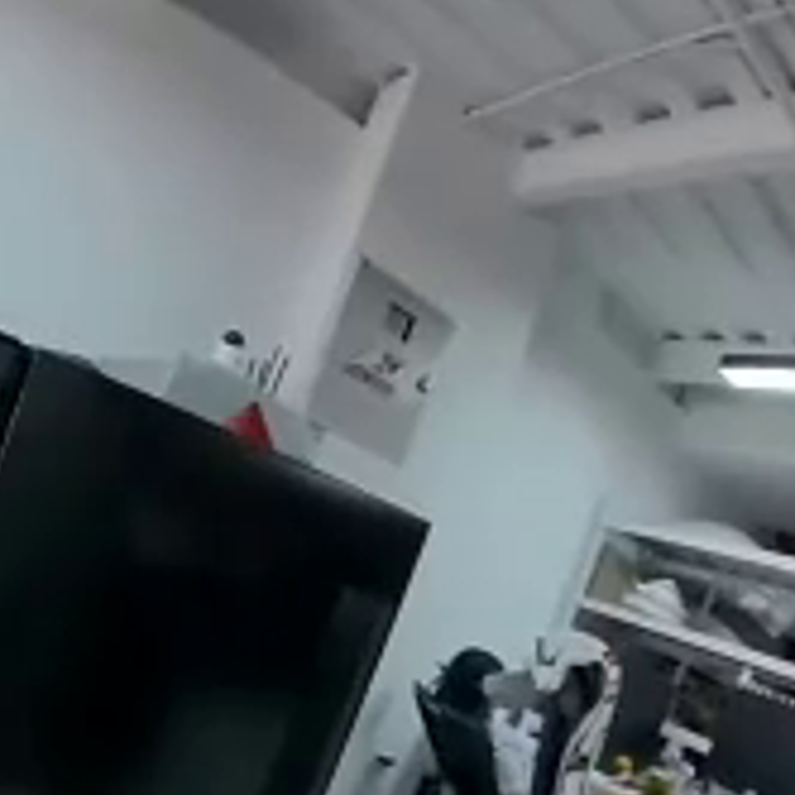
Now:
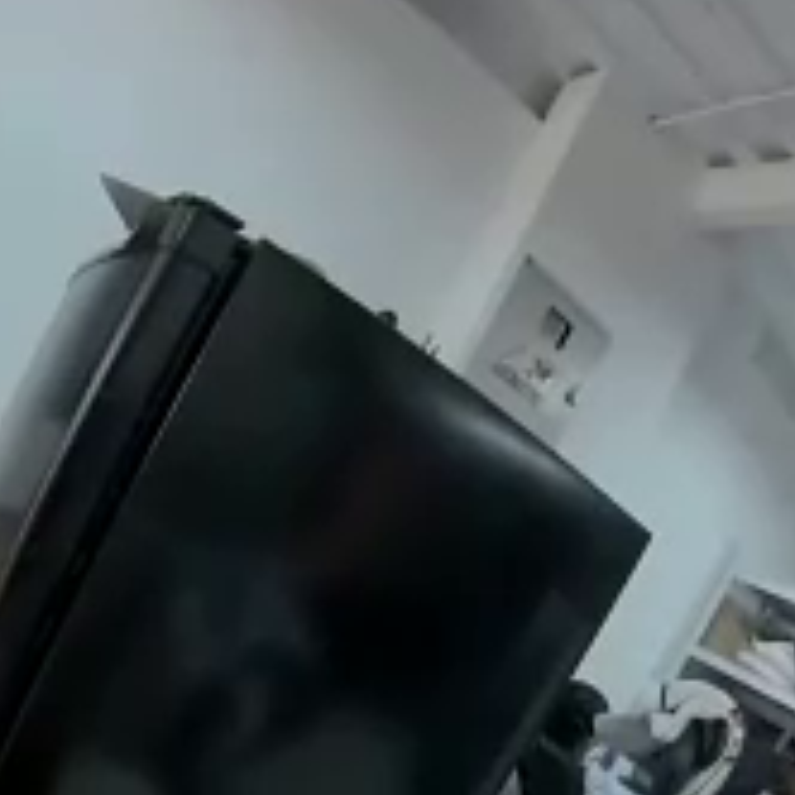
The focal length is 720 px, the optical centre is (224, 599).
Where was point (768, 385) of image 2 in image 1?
[614, 343]
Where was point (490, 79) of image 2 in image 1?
[309, 93]
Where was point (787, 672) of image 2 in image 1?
[672, 607]
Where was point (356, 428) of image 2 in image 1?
[141, 486]
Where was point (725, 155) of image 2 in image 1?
[540, 136]
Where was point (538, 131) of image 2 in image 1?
[360, 138]
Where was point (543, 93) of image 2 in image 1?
[361, 100]
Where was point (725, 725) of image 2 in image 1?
[602, 667]
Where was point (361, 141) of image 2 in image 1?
[190, 170]
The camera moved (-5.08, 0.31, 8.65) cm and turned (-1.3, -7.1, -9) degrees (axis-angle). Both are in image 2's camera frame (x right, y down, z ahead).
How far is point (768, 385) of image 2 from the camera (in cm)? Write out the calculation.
Match in image 1: (614, 343)
Lens distortion: too large to triangulate
Depth ≈ 280.6 cm
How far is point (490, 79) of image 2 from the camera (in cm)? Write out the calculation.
Match in image 1: (309, 93)
Lens distortion: too large to triangulate
Depth ≈ 201.9 cm
